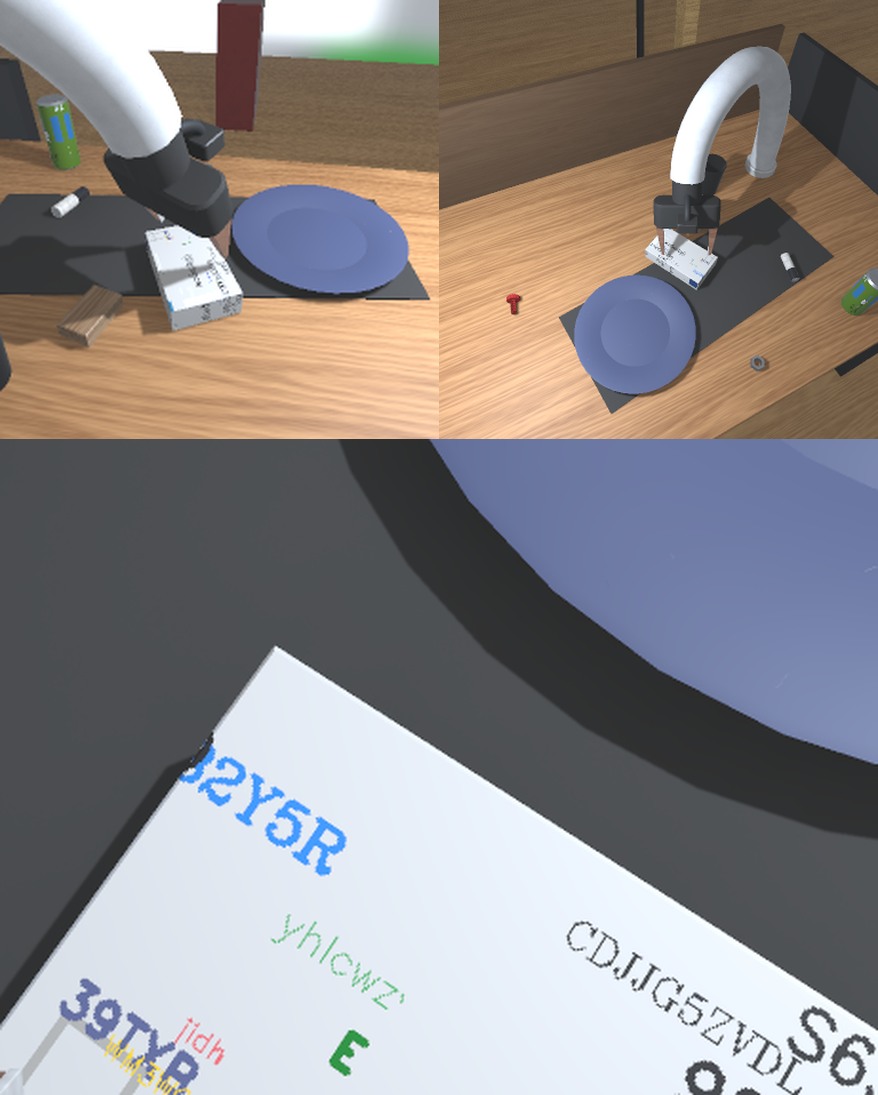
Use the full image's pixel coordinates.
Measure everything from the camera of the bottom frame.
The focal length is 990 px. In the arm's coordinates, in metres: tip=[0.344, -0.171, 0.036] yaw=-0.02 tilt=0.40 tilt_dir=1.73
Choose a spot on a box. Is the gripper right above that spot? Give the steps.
Box: at (413, 1001)
Spot straight below the gripper: (467, 1066)
Error right in the picture: about -0.008 m
Error up in the picture: about 0.009 m
Picture right, in the arm's axes = (cos(yaw), sin(yaw)) = (cos(-0.02), sin(-0.02)) = (1.000, -0.020)
Picture up, in the arm's axes = (-sin(yaw), cos(yaw)) = (0.020, 1.000)
Move = error right * picture right + error up * picture up = -0.008 * (1.000, -0.020) + 0.009 * (0.020, 1.000) = (-0.008, 0.009) m
Goal = tip + move = (0.344, -0.171) + (-0.008, 0.009) = (0.336, -0.162) m
Distance to move = sqrt((-0.008)^2 + 0.009^2) = 0.012 m
Lined up (within 0.02 m)? 0.012 < 0.02, so yes
